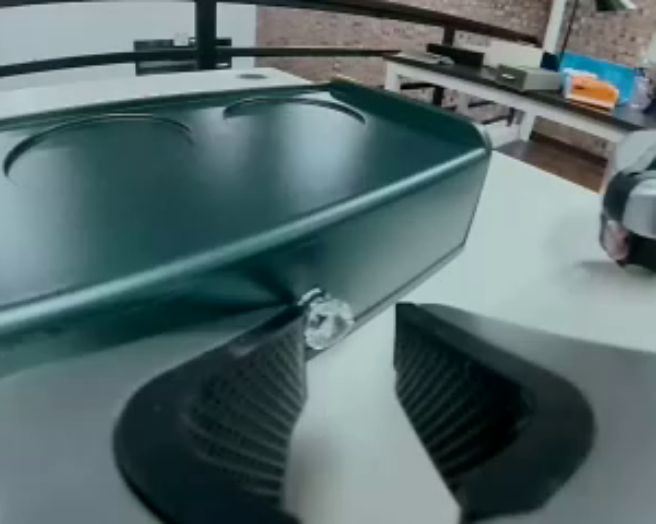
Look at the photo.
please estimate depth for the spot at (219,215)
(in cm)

9.8 centimeters

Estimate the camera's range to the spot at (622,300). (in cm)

17.5 centimeters

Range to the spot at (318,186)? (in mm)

116 millimeters

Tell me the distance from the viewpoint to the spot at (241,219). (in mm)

98 millimeters

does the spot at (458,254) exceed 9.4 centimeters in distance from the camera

yes

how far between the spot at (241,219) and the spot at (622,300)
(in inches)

9.0 inches

